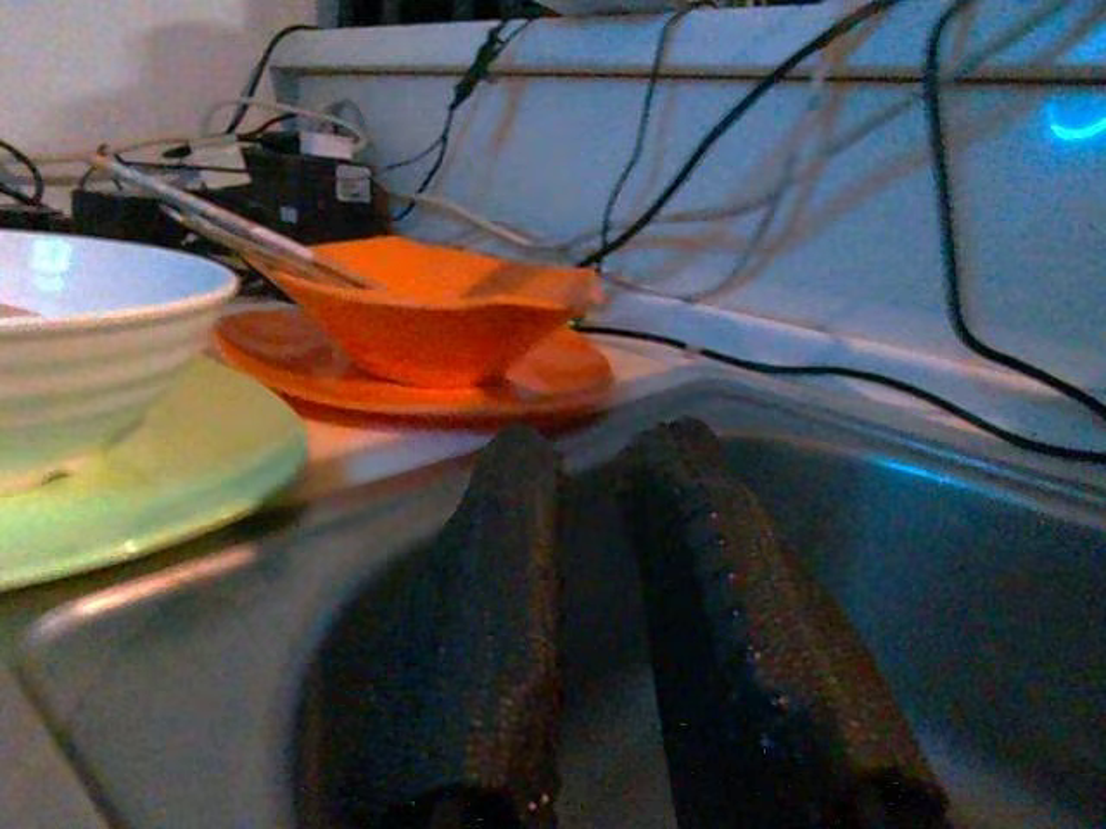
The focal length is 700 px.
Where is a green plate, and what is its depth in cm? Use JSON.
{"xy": [220, 441], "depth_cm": 25.0}
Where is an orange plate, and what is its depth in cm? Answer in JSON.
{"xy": [559, 380], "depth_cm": 38.3}
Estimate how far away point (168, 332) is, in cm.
19.4
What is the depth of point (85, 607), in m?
0.168
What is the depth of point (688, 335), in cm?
50.3
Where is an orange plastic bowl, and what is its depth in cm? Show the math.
Location: (455, 315)
Opposite edges: (284, 290), (546, 336)
Apparent size = sqrt((546 - 284)^2 + (336 - 290)^2) = 266 px
Actual size ≈ 12.3 cm
Depth = focal length * actual size / apparent size = 700 * 12.3 / 266 = 32.4 cm
